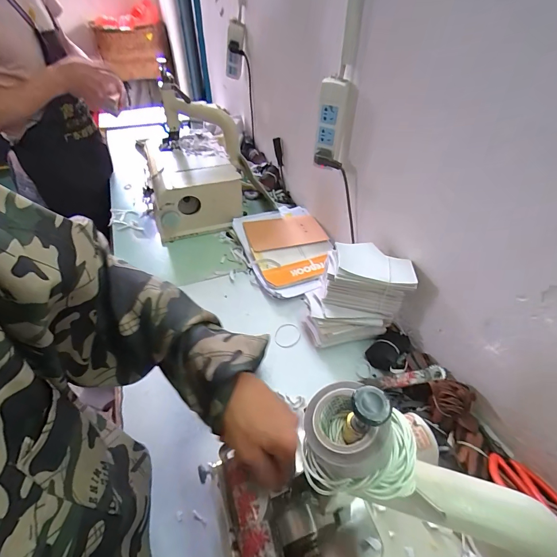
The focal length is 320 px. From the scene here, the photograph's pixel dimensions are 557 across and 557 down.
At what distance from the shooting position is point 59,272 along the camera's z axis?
27.8cm

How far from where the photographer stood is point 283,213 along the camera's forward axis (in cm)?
94.2

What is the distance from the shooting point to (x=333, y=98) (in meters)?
0.614

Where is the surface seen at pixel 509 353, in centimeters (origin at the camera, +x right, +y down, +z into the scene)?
(31.9, 10.4, 44.5)

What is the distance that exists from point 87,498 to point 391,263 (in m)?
0.529

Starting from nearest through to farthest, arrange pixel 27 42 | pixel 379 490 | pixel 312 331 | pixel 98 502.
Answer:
1. pixel 379 490
2. pixel 98 502
3. pixel 312 331
4. pixel 27 42

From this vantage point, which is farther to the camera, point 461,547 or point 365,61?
point 365,61

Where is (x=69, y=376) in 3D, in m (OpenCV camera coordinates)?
(-0.242, 0.114, 0.372)

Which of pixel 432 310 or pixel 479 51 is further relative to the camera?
pixel 432 310

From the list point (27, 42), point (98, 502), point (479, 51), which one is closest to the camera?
point (98, 502)

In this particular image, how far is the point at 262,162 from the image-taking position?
1.138 metres

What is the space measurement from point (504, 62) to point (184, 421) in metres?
0.643

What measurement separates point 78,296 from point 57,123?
82.7cm

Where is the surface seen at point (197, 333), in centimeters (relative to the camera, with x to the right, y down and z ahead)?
(-8.6, 5.8, 34.1)

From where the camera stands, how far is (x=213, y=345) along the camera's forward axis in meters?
0.322

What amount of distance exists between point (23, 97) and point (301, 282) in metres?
0.851

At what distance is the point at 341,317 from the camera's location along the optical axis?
1.962 ft

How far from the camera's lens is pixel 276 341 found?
0.655 meters

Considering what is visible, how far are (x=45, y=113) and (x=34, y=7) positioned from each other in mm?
248

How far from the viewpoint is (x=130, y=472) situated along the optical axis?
0.387m

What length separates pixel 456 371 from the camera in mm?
544

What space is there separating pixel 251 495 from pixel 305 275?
0.490 m

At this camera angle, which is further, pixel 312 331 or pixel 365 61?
pixel 312 331
